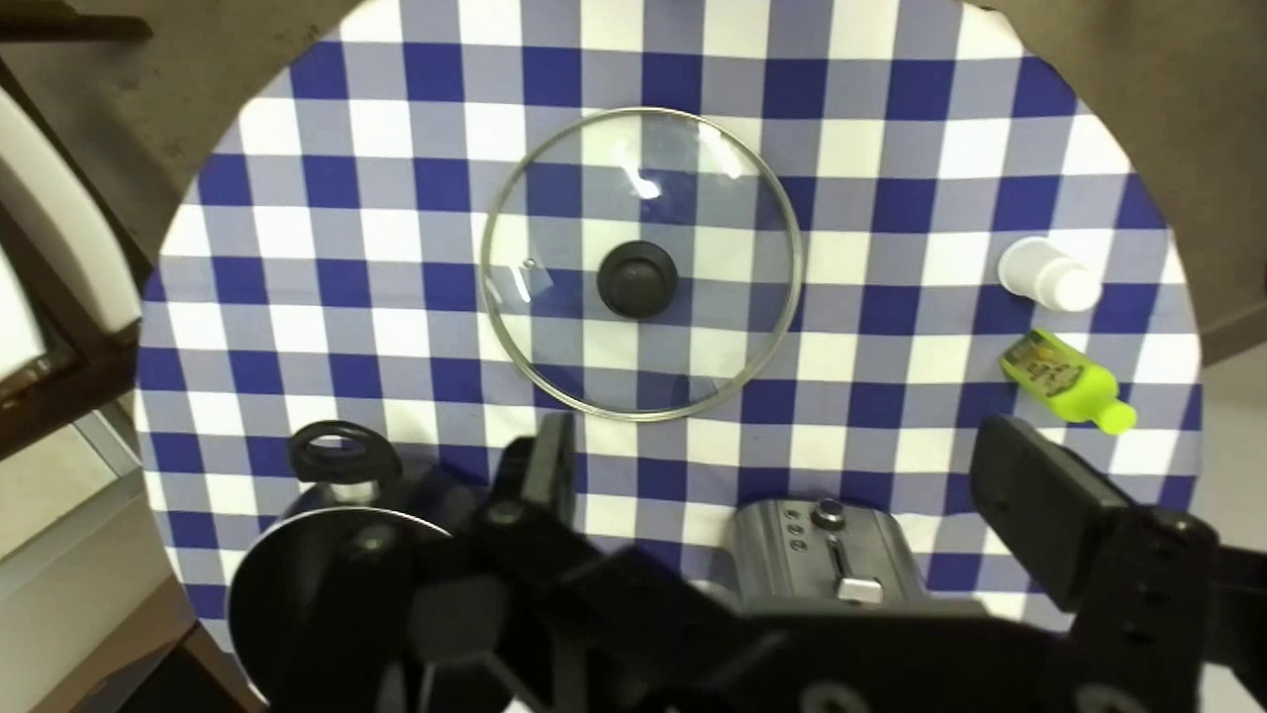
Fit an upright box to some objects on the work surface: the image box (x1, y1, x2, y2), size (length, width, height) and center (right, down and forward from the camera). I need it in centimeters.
- green bottle: [1001, 329, 1137, 435], [4.2, 4.1, 11.6], [30.4, 1.4, 52.0] cm
- white bottle: [998, 236, 1103, 312], [4.2, 3.7, 7.3], [29.2, -6.0, 51.6] cm
- glass pot lid: [479, 107, 804, 422], [24.9, 24.3, 4.3], [0.3, -5.6, 55.8] cm

